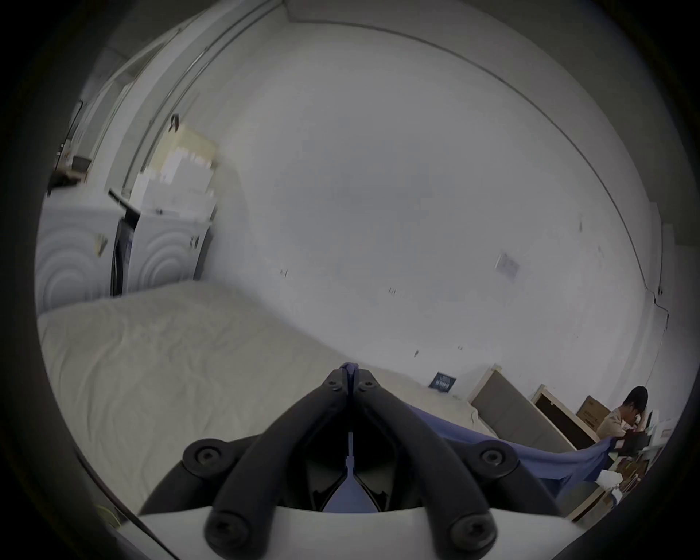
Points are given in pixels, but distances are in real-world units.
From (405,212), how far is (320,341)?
0.95 meters

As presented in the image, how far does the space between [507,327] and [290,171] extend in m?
1.82

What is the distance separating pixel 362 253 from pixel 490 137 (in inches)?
50.87

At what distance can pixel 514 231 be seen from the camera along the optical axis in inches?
43.31

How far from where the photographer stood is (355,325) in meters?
1.24

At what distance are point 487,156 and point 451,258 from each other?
2.636ft

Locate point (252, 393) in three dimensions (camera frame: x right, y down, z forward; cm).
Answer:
(-33.0, 38.0, 58.1)

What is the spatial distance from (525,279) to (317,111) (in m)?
1.88

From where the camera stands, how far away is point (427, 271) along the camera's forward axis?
1180 millimetres

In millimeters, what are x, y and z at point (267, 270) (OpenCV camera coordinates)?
(-528, -64, 1247)

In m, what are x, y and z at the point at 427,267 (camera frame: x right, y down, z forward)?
(0.457, -0.081, 1.177)

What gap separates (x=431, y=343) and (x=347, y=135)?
4.742ft

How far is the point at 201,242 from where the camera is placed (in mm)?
1097

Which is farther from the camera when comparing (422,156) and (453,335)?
(453,335)

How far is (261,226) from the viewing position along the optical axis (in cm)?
122.1

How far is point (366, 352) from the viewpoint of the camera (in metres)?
1.25

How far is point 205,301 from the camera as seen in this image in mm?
913

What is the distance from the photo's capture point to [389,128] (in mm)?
1088

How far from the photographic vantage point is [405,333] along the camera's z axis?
1225 mm
